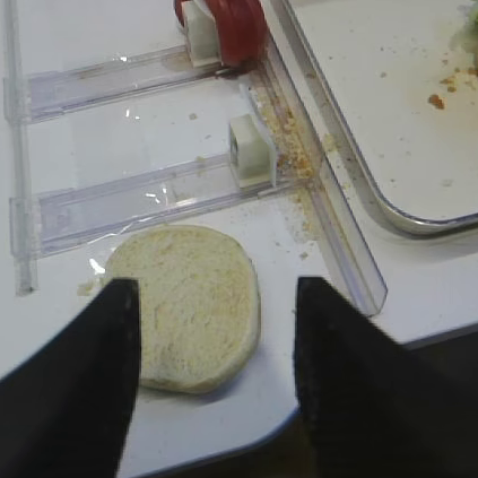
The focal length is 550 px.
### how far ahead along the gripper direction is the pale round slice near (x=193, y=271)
148 millimetres.

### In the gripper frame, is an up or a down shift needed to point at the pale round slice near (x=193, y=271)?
Down.

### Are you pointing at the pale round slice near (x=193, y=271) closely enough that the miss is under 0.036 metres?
No.

